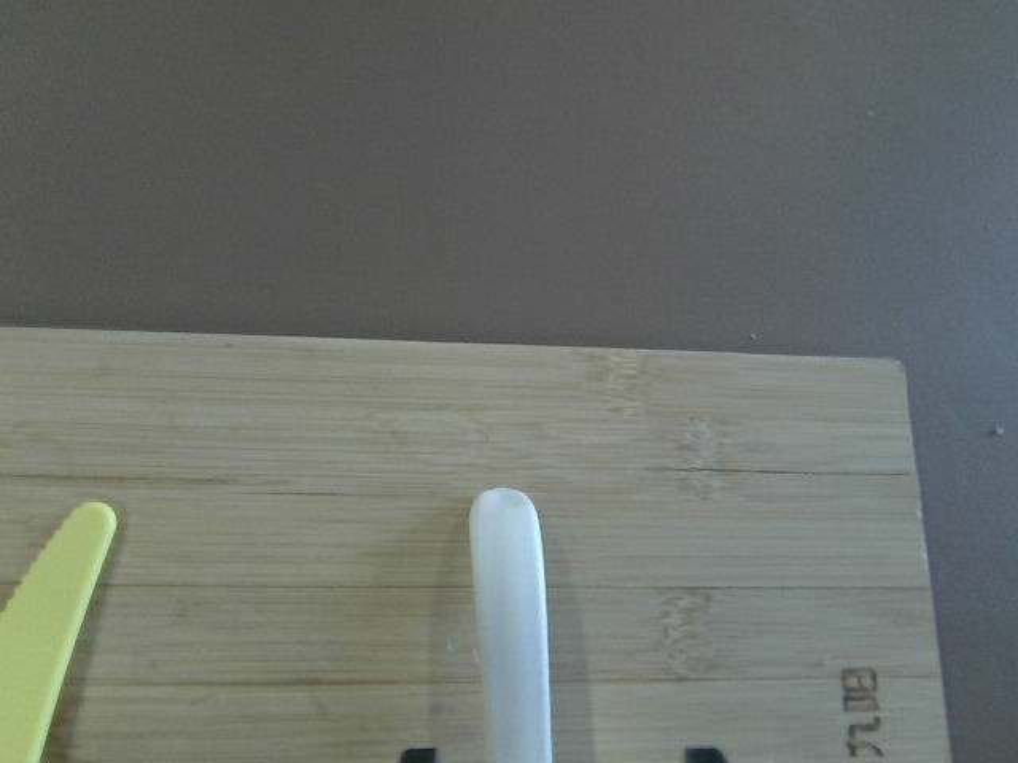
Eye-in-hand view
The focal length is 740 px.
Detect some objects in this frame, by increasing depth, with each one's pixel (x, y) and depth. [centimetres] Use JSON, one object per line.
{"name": "yellow-green plastic knife", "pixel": [42, 619], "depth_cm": 17.0}
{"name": "white plastic handle", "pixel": [506, 550], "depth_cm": 17.6}
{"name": "bamboo cutting board", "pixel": [735, 547], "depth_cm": 19.7}

